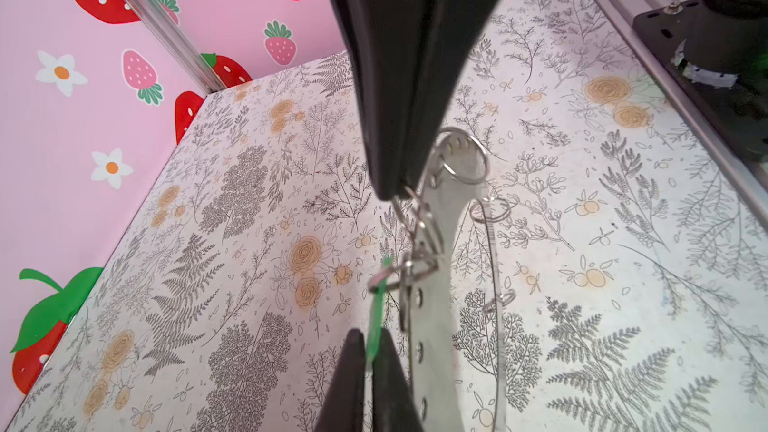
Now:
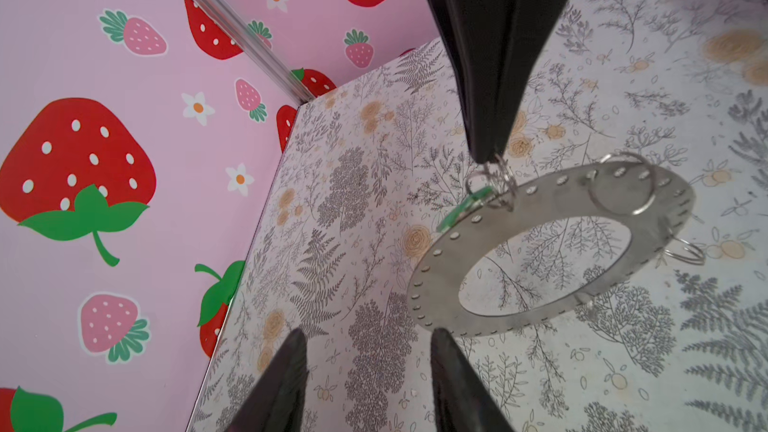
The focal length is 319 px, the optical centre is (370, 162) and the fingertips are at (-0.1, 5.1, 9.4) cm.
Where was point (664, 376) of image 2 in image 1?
[527, 411]
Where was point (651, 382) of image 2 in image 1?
[515, 417]
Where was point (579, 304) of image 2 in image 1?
[457, 330]
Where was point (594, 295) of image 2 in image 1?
[473, 321]
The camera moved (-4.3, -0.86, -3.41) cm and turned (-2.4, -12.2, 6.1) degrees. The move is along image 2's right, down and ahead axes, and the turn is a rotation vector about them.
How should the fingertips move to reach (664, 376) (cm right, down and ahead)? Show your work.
In image 1: (527, 411)
Lens distortion: small
Without the rotation = (527, 411) rotated by (2.4, 12.2, -6.1) degrees = (645, 402)
Parallax in y = 402 - 376 = 26 px
Pixels from centre = 402 - 162 = 240 px
Depth = (focal length · move down - pixels from centre · move ahead) / parallax = (319 · (-0.86) - 240 · (-3.41)) / 26 = (-274.34 - (-818.4)) / 26 = 544.06 / 26 = 20.9 cm
Right of the camera ≈ 19.4 cm
Down from the camera ≈ 13.1 cm
Offset = (right, down, depth) - fingertips = (19.4, 13.1, 20.9) - (-0.1, 5.1, 9.4) = (19.5, 8.0, 11.5) cm
Between the fingers? no
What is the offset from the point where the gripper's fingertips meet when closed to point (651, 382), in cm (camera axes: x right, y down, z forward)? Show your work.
In image 1: (515, 417)
Lens distortion: small
Without the rotation = (515, 417) rotated by (2.4, 12.2, -6.1) degrees = (631, 407)
Parallax in y = 407 - 382 = 25 px
Pixels from centre = 407 - 162 = 245 px
Depth = (focal length · move down - pixels from centre · move ahead) / parallax = (319 · (-0.86) - 245 · (-3.41)) / 25 = (-274.34 - (-835.45)) / 25 = 561.11 / 25 = 22.4 cm
Right of the camera ≈ 19.9 cm
Down from the camera ≈ 14.4 cm
Offset = (right, down, depth) - fingertips = (19.9, 14.4, 22.4) - (-0.1, 5.1, 9.4) = (20.0, 9.3, 13.0) cm
Between the fingers? no
